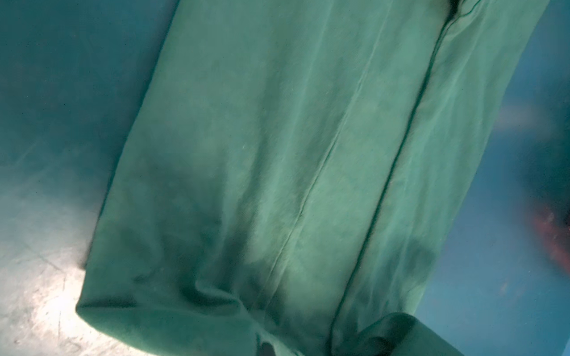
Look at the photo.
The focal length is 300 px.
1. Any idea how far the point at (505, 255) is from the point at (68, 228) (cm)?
44.9 cm
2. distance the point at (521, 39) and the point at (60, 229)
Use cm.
36.6 cm
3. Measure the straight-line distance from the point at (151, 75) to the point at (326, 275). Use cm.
16.5 cm
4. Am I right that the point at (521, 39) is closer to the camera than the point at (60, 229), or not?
No
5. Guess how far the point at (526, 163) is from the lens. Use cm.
36.4 cm
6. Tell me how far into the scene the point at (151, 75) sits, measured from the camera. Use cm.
13.4 cm
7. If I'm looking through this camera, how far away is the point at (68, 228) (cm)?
12.9 cm
